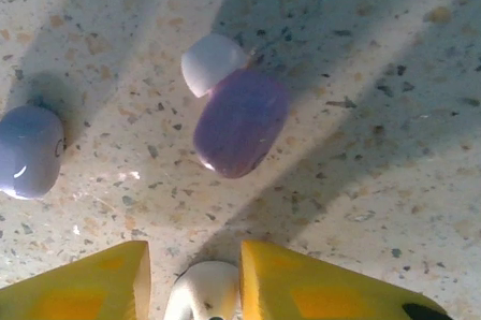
Input: What is the two-direction offset between the gripper axis and the purple earbud at column 241, row 121?
Output: Right by 8 mm, up by 37 mm
Input: Can you tell how far the purple earbud at column 241, row 121 is from the camera?
Output: 75 mm
Input: Please give the three-axis offset from the jaws to the white earbud at column 203, row 302.
Output: Right by 2 mm, down by 10 mm, back by 3 mm
Input: Would you need to slide right to line up with the lavender earbud at column 24, row 154? Reply YES or NO.
Output: NO
Input: Looking down the gripper's axis, how far ahead of the tips is the lavender earbud at column 24, row 154?
Output: 7 mm
